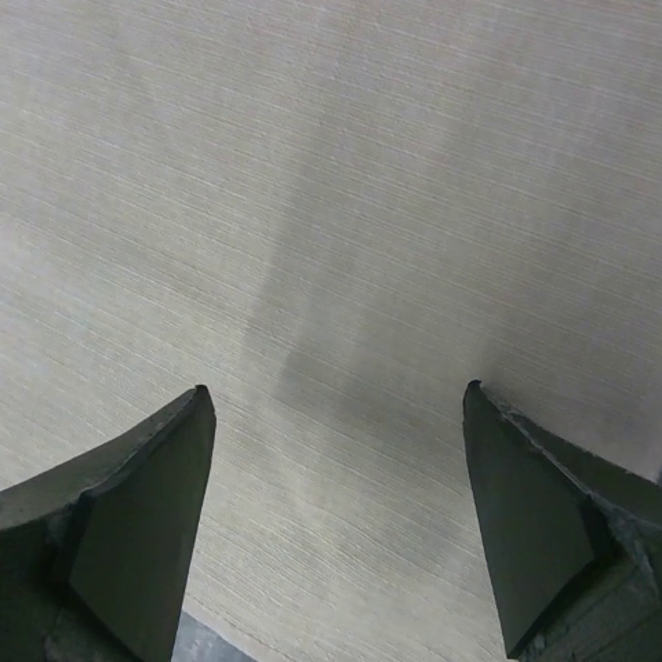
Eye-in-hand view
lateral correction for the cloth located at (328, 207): left 0.003 metres
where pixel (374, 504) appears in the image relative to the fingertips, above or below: below
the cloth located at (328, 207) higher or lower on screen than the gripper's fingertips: higher
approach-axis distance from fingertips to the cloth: 0.045 metres
